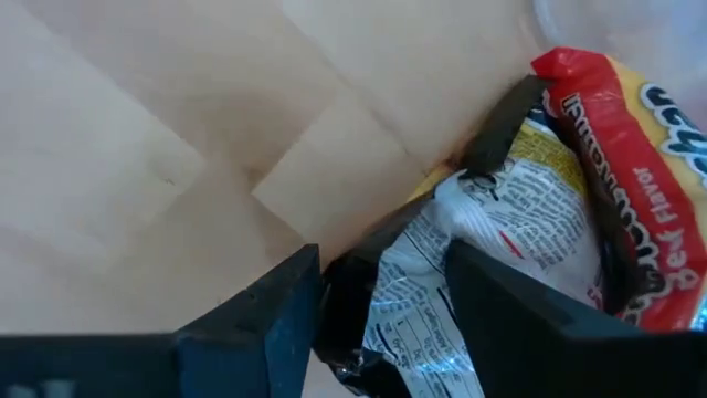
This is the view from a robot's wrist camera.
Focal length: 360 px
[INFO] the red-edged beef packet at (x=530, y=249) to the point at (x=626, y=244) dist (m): 0.029
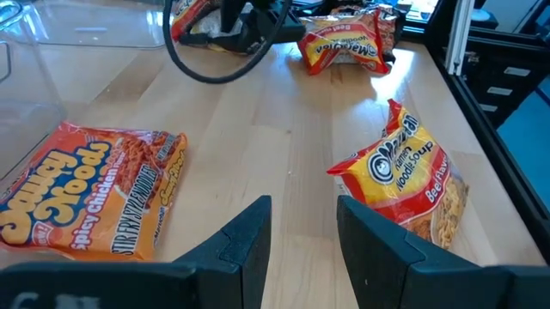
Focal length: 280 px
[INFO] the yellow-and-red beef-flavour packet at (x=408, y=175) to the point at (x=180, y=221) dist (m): 0.188
